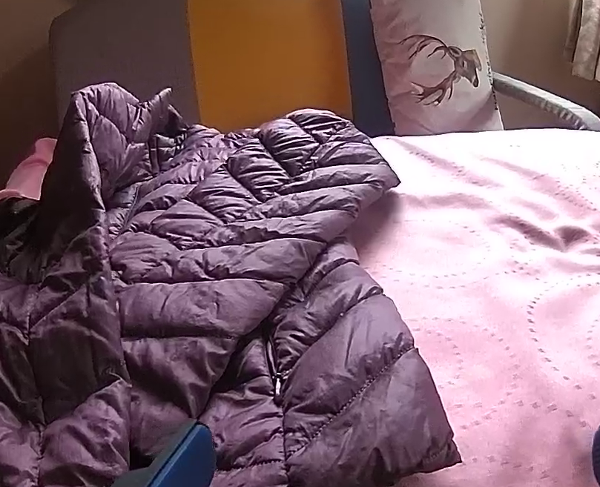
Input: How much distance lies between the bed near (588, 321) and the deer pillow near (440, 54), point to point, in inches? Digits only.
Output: 37.3
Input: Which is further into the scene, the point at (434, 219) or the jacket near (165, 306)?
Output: point at (434, 219)
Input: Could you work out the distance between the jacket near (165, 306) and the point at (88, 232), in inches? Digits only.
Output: 2.8
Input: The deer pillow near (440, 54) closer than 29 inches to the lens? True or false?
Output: False.
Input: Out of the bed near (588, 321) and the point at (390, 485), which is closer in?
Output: point at (390, 485)
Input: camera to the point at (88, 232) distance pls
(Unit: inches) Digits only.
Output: 9.9
